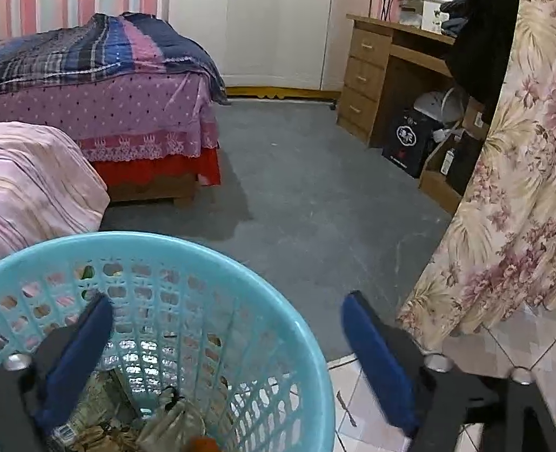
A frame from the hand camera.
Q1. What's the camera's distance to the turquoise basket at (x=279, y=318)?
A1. 0.205m, roughly.

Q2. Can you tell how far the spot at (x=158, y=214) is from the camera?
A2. It's 1.074m away.

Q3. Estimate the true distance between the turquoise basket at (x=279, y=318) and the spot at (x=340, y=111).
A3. ~2.084m

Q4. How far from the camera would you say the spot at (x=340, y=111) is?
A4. 2.082m, roughly.

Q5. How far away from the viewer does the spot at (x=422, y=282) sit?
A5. Depth: 0.690m.

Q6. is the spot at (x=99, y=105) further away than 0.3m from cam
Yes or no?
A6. yes

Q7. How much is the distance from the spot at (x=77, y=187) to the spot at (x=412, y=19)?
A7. ~2.105m

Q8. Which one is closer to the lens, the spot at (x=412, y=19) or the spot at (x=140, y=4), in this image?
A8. The spot at (x=412, y=19) is the nearer one.

